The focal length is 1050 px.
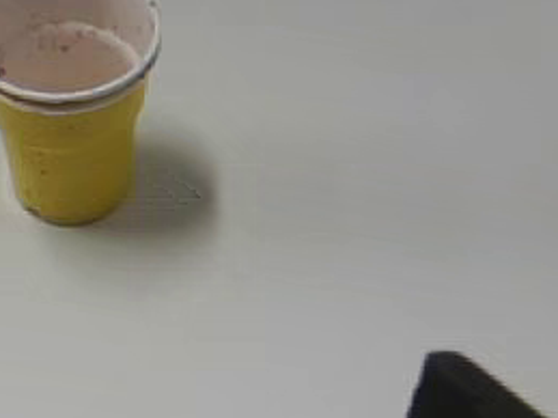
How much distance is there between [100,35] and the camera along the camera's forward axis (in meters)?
0.391

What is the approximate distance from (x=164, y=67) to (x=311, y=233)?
108mm

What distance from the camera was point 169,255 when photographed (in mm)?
404

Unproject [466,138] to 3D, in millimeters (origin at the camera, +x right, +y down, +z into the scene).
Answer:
(77, -29, 456)

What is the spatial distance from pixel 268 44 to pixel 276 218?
10.0 centimetres

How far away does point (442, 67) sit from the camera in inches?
18.95

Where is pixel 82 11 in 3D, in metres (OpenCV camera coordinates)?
(-0.072, -0.073, 0.387)

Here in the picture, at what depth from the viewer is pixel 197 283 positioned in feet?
1.301

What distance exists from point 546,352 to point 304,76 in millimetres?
157

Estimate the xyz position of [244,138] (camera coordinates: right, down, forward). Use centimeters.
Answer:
(-1.4, -2.9, 44.4)

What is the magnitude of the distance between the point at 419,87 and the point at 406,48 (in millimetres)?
25

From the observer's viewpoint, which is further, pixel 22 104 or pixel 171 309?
pixel 171 309

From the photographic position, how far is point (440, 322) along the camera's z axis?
397 mm

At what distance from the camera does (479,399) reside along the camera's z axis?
11.1 cm

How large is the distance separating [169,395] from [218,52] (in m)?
0.174

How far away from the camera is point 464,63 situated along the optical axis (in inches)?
19.03

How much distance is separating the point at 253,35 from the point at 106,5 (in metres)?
0.113

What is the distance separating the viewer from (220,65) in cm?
47.0

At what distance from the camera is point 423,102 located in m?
0.467
